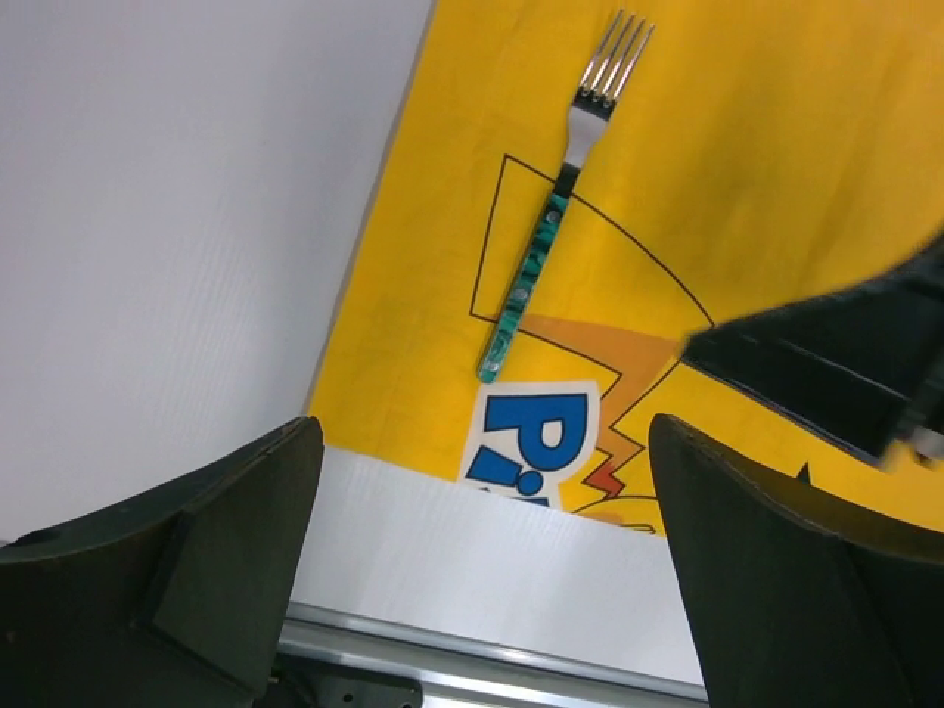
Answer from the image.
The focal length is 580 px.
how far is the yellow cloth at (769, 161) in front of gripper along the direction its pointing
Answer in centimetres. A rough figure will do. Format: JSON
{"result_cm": 23}
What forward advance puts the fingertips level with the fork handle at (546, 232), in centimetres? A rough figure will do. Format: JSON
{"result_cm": 18}
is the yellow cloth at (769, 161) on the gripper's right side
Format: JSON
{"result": true}
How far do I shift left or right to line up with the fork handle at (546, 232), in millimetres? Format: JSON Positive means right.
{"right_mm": 35}
